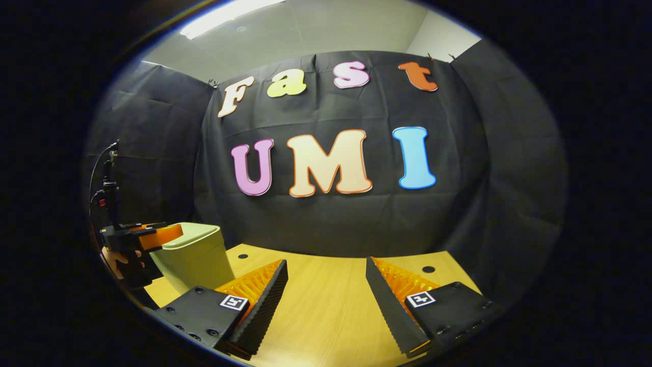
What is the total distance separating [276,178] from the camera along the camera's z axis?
2.474ft

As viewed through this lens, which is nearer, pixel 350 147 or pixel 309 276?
pixel 309 276

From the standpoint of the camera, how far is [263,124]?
29.86 inches

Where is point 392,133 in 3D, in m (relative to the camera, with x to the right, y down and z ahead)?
(0.296, -0.274, 0.642)

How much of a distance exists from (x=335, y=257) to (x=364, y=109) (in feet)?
2.650

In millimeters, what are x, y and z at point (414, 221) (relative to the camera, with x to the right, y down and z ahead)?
(390, 166, 627)

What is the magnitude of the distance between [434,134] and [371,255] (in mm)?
710

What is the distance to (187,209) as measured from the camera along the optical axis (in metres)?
0.785

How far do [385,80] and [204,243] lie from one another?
1.085m

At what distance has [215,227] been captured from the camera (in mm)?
376

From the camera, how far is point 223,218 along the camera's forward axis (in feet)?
2.737

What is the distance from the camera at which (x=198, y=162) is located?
2.745 feet

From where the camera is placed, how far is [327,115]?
707 mm

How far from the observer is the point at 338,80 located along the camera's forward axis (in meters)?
0.703

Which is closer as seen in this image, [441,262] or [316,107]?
[441,262]

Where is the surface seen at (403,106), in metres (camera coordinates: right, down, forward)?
(0.374, -0.448, 0.627)

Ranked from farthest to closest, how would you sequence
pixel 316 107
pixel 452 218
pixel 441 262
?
pixel 316 107 → pixel 452 218 → pixel 441 262

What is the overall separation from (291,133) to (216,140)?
0.544 meters

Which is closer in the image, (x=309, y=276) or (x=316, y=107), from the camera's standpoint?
(x=309, y=276)

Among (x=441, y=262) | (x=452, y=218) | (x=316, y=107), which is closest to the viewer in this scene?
(x=441, y=262)

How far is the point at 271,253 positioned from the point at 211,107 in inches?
47.15

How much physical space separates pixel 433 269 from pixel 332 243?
0.483 m

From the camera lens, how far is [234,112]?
2.623ft
